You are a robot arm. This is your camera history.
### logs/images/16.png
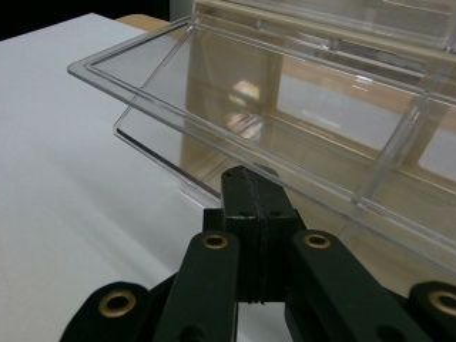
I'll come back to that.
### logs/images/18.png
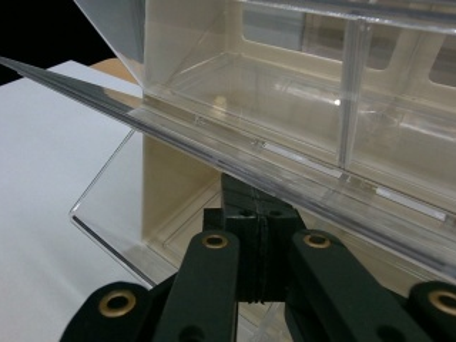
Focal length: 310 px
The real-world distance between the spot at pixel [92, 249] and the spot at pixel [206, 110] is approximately sixteen centimetres.
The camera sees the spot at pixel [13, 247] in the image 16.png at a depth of twenty centimetres.
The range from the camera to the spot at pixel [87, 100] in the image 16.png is thirty-four centimetres.
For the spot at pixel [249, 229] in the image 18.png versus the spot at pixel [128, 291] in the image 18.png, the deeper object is the spot at pixel [249, 229] in the image 18.png.
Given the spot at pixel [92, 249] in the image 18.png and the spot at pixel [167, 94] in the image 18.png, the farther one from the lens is the spot at pixel [92, 249] in the image 18.png.
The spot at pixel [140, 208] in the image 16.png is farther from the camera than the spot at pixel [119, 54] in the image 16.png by six centimetres.
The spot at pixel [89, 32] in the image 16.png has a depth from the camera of fifty centimetres.
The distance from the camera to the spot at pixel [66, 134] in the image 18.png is thirty-nine centimetres.
